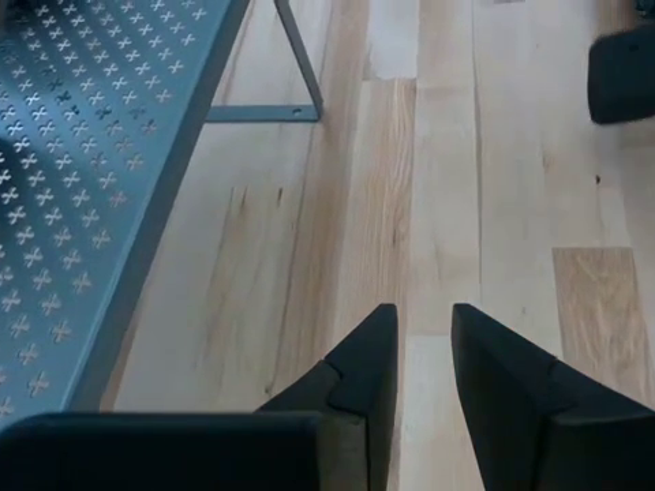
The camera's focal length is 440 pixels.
> The stand @ 70,177 sideways from the fingers: how far? I need it in centimetres.
left 12.7cm
> Going 3cm along the direction the fingers point: short of the stand @ 70,177 still? Return a boolean.
true
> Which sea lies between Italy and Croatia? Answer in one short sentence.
The Adriatic Sea lies between Italy and Croatia.
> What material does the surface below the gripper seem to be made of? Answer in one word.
Wood
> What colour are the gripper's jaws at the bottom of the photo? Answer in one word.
Black
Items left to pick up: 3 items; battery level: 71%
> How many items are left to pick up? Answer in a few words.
3 items
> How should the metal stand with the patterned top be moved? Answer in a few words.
Lift it by the edges, don't drag it
